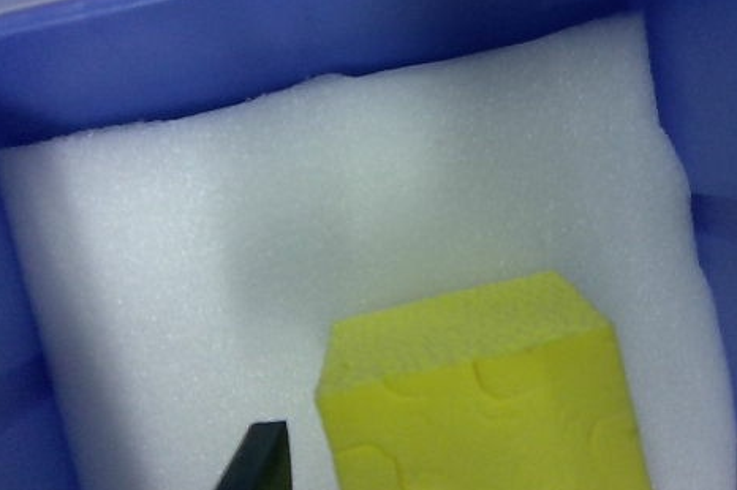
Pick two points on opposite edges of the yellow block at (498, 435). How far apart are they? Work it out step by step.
True size ≈ 5.4 cm
Edge pixels: (337, 474), (631, 404)
Size in the image = sqrt((631 - 337)^2 + (474 - 404)^2) = 302 px
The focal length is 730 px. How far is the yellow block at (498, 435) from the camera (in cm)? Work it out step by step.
Depth = focal length * true size / size in the image = 730 * 5.4 / 302 = 13.1 cm
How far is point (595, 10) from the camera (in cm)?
19.2
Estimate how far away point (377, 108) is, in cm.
19.0
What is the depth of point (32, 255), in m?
0.18
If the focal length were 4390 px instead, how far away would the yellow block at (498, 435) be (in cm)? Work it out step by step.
Depth = focal length * true size / size in the image = 4390 * 5.4 / 302 = 78.5 cm
